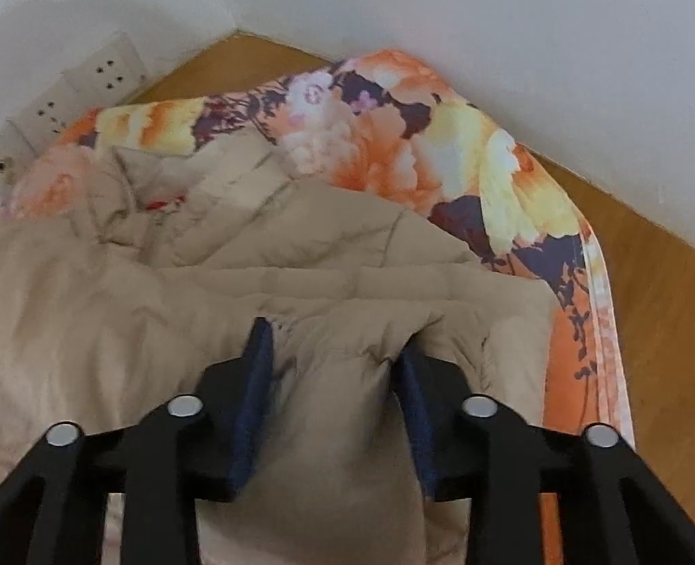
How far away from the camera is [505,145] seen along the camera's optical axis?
23.5cm

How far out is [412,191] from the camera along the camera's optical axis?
0.25m

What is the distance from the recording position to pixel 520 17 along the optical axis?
19.8 centimetres

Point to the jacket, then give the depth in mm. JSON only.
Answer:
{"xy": [325, 407], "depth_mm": 107}

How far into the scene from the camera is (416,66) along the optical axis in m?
0.27

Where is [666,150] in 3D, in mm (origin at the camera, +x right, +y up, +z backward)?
(187, 69, -184)

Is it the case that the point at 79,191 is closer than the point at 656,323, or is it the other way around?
the point at 656,323

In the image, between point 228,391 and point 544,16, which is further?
point 544,16

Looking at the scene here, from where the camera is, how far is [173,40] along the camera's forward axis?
431 mm

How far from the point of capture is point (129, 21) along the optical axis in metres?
0.38

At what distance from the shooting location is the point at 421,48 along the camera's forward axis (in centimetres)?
28.0

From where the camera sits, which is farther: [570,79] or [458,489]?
[570,79]

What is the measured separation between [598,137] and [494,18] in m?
0.10

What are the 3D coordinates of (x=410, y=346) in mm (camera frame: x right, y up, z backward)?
(16, -17, -107)

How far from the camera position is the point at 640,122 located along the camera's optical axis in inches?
7.33

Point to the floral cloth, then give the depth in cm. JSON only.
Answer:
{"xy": [475, 161], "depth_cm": 23.7}

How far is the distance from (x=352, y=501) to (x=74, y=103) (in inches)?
20.18

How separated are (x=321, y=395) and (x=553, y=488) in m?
0.06

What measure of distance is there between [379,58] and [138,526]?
1.034 feet
